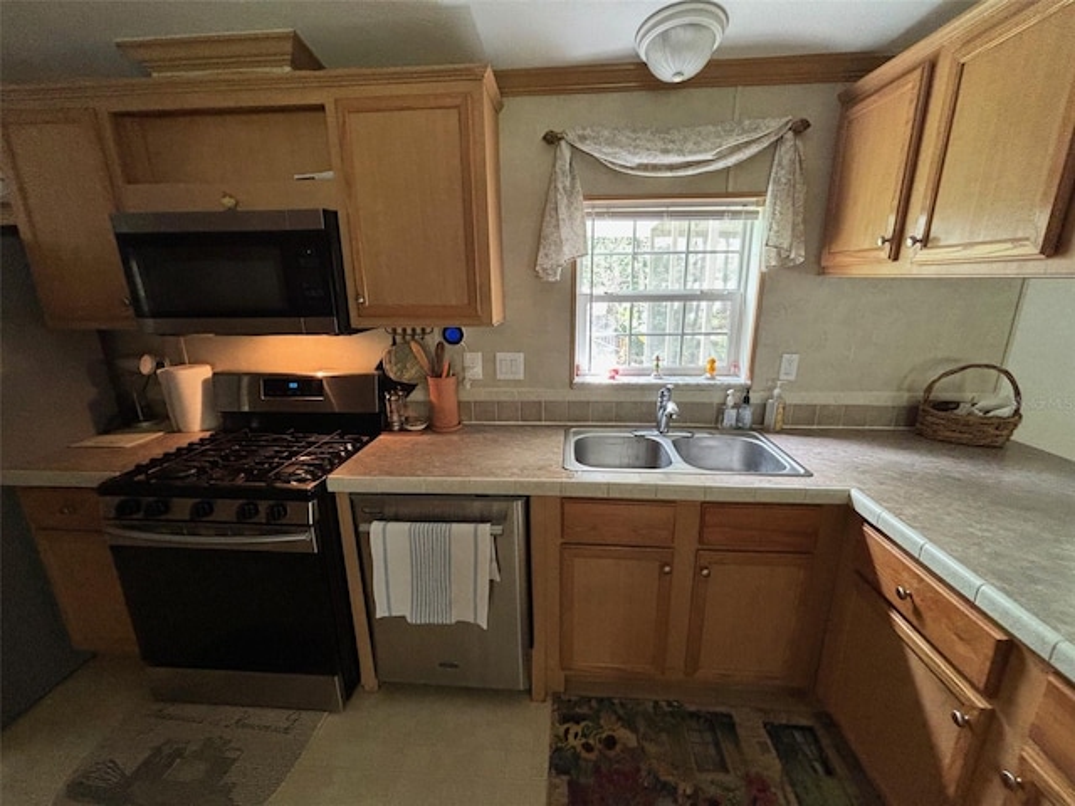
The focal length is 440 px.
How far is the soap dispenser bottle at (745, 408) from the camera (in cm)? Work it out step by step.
Opposite edges: (745, 388), (744, 430)
Physical size ≈ 18.0 cm
Size in the image = √((745 − 744)² + (430 − 388)²) = 42 px
Depth = focal length × physical size ÷ size in the image = 440 × 18.0 ÷ 42 = 188.6 cm
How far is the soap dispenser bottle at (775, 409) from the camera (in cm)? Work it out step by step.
Opposite edges: (778, 380), (773, 431)
Physical size ≈ 22.1 cm
Size in the image = √((778 − 773)² + (431 − 380)²) = 51 px
Depth = focal length × physical size ÷ size in the image = 440 × 22.1 ÷ 51 = 190.7 cm
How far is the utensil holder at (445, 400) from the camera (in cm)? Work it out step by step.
Opposite edges: (442, 376), (446, 432)
Physical size ≈ 24.6 cm
Size in the image = √((446 − 442)² + (432 − 376)²) = 56 px
Depth = focal length × physical size ÷ size in the image = 440 × 24.6 ÷ 56 = 193.3 cm
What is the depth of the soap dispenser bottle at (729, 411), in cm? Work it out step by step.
Opposite edges: (729, 389), (727, 429)
Physical size ≈ 17.5 cm
Size in the image = √((729 − 727)² + (429 − 389)²) = 40 px
Depth = focal length × physical size ÷ size in the image = 440 × 17.5 ÷ 40 = 192.5 cm
